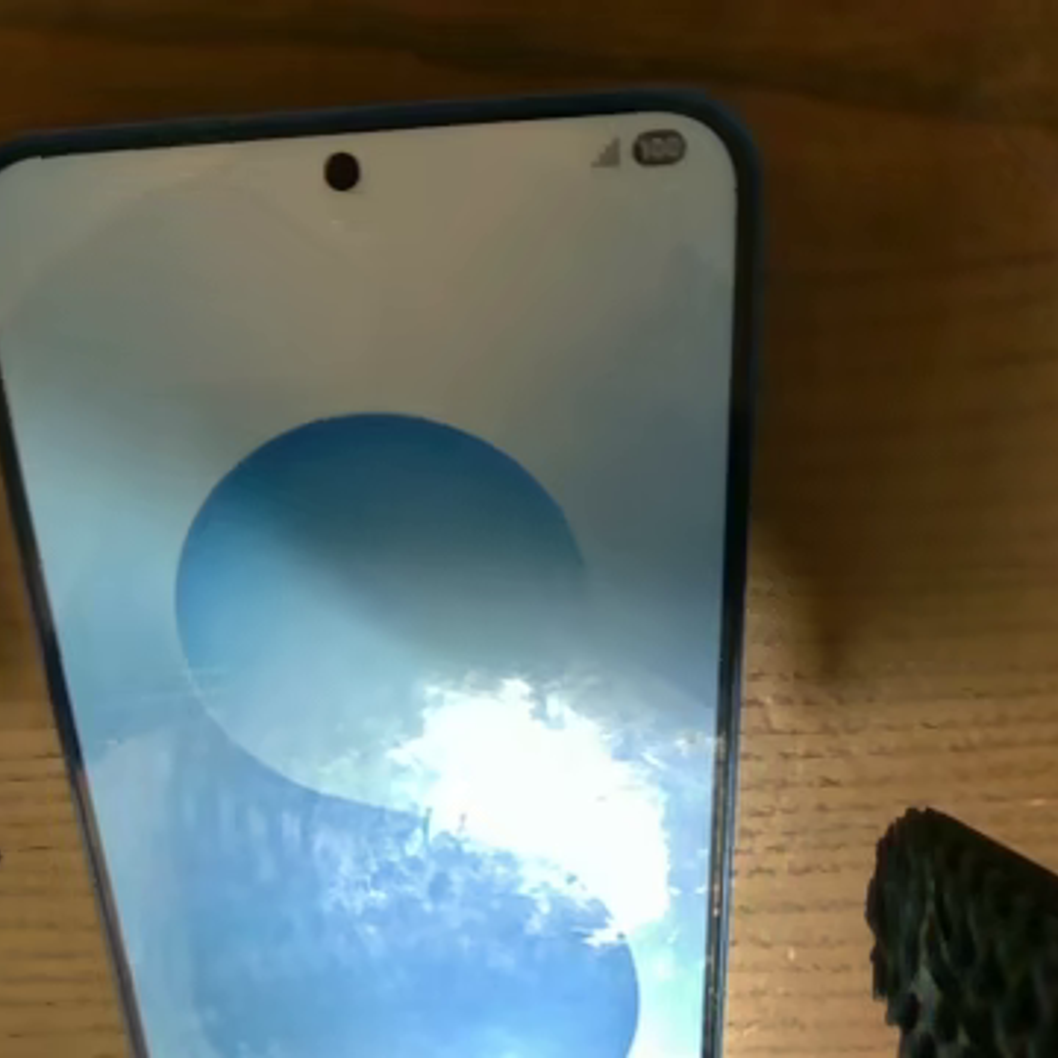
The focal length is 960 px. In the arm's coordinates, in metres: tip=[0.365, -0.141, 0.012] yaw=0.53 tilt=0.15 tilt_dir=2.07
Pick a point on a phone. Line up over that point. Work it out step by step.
Phone: pixel (418, 938)
Going straight down, the gripper lands at: (416, 793)
Offset right in the image ~ 0.000 m
Offset up in the image ~ -0.021 m
Image right, in the arm's axes = (cos(yaw), sin(yaw)) = (cos(0.53), sin(0.53)) = (0.863, 0.506)
Image up, in the arm's axes = (-sin(yaw), cos(yaw)) = (-0.506, 0.863)
Move = offset right * image right + offset up * image up = 0.000 * (0.863, 0.506) + (-0.021) * (-0.506, 0.863) = (0.011, -0.018) m
New position = tip + move = (0.365, -0.141) + (0.011, -0.018) = (0.376, -0.159) m
Length of the move = sqrt(0.011**2 + (-0.018)**2) = 0.021 m
Lined up before the move (within 0.02 m)? 0.021 >= 0.02, so no
